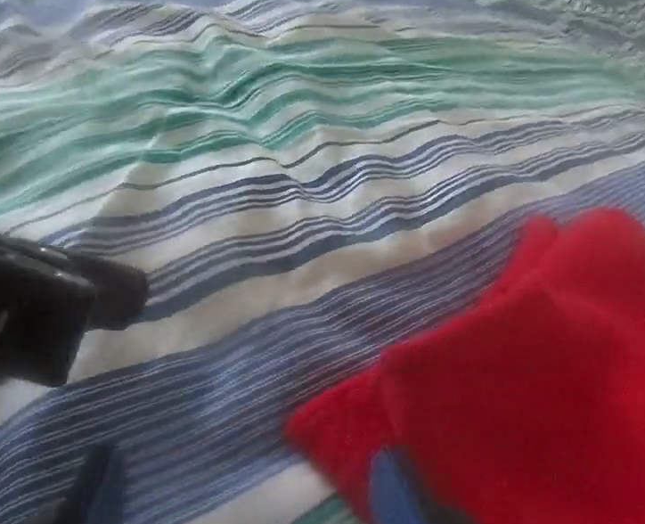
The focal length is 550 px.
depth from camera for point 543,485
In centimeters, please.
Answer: 15.5 cm
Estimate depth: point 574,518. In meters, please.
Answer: 0.151 m
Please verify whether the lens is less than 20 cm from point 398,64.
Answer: No
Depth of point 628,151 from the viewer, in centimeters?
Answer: 41.6 cm
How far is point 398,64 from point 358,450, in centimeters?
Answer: 29.0 cm
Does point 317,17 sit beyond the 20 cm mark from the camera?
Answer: Yes
